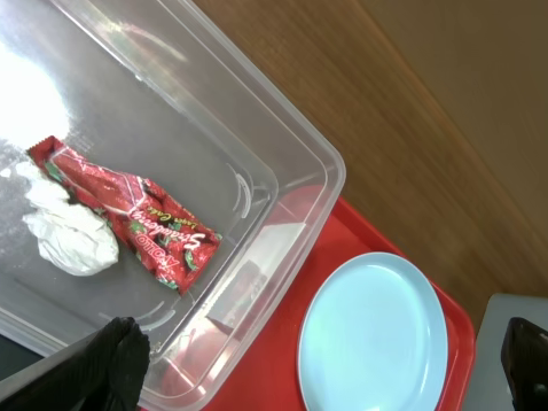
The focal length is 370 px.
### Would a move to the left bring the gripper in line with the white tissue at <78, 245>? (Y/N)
Y

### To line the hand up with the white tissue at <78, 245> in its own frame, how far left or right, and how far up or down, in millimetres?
Left by 149 millimetres, then down by 48 millimetres

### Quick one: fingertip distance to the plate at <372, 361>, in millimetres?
Approximately 304 millimetres

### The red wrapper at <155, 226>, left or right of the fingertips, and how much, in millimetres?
Left by 123 millimetres

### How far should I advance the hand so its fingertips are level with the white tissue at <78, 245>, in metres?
Approximately 0.120 metres

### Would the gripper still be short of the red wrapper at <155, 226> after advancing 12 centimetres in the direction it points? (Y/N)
Y

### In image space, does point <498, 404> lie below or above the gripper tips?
Below

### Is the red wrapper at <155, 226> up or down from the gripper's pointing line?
Down

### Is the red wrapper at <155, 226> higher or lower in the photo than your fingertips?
Higher

